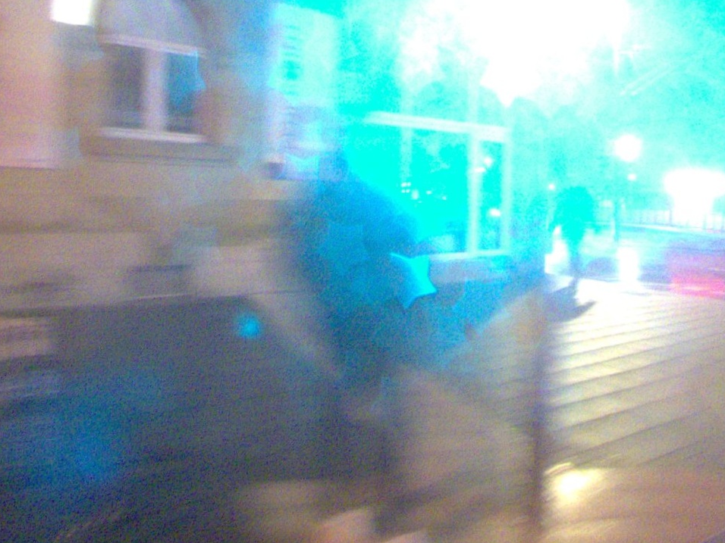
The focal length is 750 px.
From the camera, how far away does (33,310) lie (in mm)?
7494

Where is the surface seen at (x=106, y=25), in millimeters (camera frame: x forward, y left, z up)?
(7857, 2795, 2581)

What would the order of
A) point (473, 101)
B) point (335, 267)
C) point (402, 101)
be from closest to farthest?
point (335, 267)
point (402, 101)
point (473, 101)

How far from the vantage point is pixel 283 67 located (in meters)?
9.51

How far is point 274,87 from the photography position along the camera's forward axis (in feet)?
31.1

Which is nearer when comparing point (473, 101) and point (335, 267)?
point (335, 267)

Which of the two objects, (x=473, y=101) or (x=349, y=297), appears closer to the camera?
(x=349, y=297)

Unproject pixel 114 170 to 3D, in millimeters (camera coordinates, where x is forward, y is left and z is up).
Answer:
(8103, 2749, 1065)

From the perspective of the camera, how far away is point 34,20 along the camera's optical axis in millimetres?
7350

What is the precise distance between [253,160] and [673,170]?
6484cm

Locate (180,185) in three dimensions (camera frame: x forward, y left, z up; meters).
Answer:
(8.66, 2.13, 0.97)

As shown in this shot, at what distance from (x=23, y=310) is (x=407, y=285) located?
538 centimetres

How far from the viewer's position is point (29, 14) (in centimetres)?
731

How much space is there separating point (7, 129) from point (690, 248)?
22131 mm

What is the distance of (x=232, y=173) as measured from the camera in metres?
9.17

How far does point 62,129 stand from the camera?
7.68 meters

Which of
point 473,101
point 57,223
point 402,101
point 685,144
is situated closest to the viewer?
point 57,223

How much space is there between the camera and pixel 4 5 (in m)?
7.13

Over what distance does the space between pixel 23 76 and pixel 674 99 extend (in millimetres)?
67935

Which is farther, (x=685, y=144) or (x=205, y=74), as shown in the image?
(x=685, y=144)

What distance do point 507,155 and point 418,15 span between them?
9855mm

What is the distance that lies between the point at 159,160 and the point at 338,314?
8.74 ft

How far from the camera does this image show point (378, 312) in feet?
28.4
